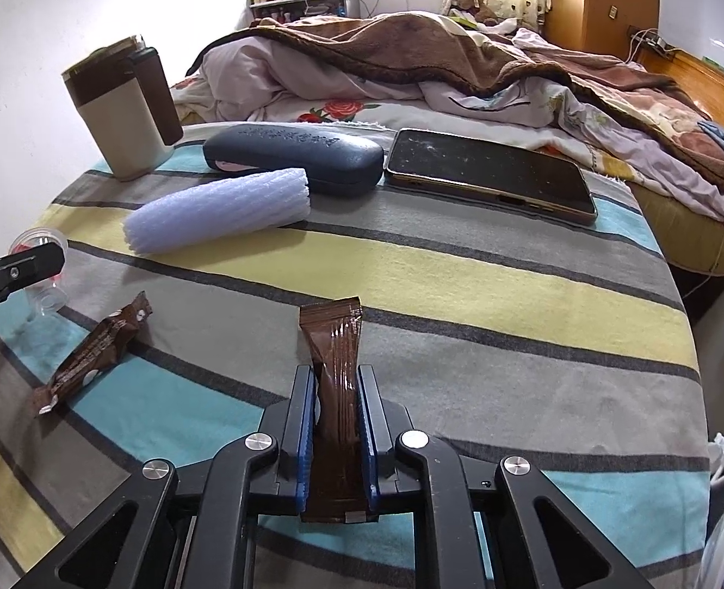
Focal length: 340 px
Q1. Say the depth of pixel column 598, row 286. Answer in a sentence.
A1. In this image, the depth of pixel column 598, row 286 is roughly 156 mm.

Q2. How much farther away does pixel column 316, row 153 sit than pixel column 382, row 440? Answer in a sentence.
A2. Pixel column 316, row 153 is farther from the camera than pixel column 382, row 440 by 119 mm.

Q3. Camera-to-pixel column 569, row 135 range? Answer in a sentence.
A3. From the viewpoint of this photo, pixel column 569, row 135 is 535 mm away.

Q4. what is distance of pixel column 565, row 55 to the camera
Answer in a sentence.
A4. Pixel column 565, row 55 sits 966 mm from the camera.

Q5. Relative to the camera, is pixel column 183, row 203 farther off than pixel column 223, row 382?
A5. yes

